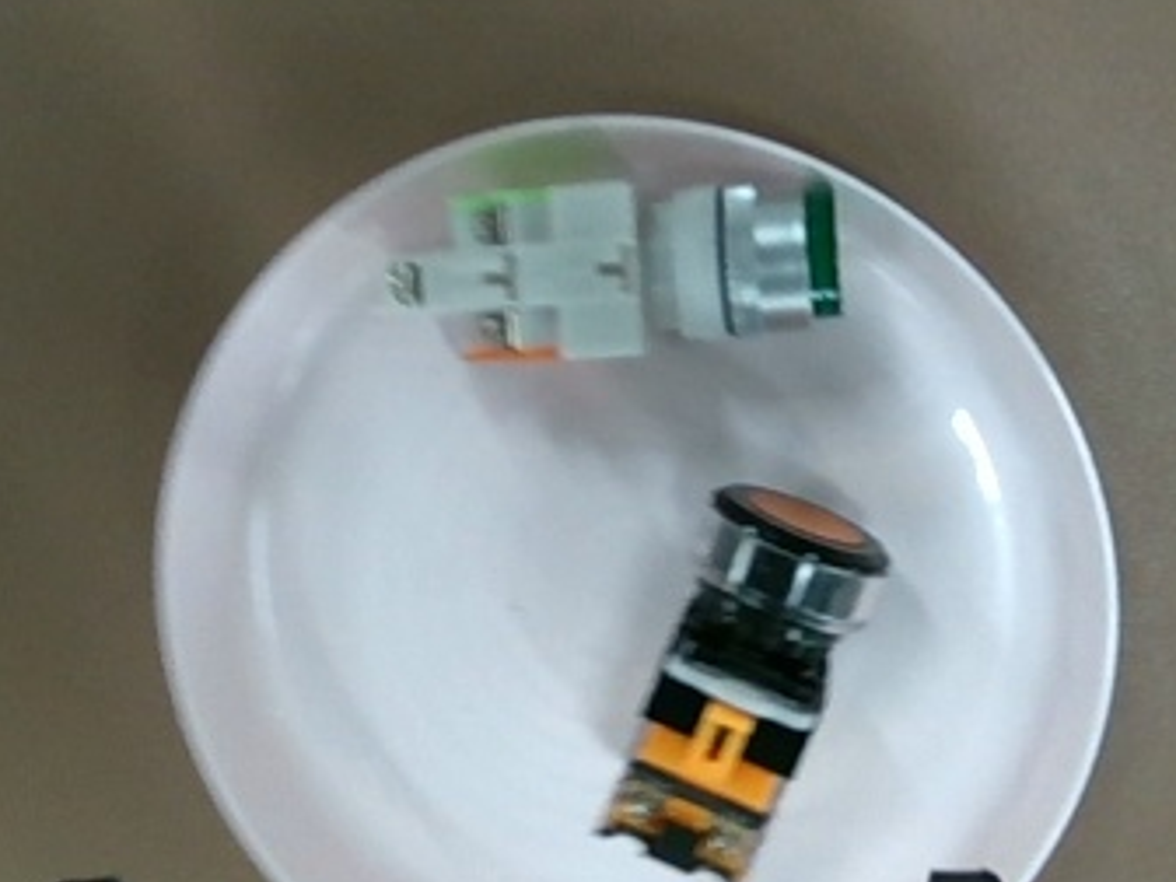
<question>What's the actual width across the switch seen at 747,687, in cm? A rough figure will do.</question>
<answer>3 centimeters</answer>
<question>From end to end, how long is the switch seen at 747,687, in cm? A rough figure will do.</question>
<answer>7 centimeters</answer>
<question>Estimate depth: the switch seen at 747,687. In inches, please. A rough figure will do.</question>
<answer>9 inches</answer>
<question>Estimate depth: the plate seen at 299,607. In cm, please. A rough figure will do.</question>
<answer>28 centimeters</answer>
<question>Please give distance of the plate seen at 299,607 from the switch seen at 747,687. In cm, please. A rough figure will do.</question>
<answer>10 centimeters</answer>
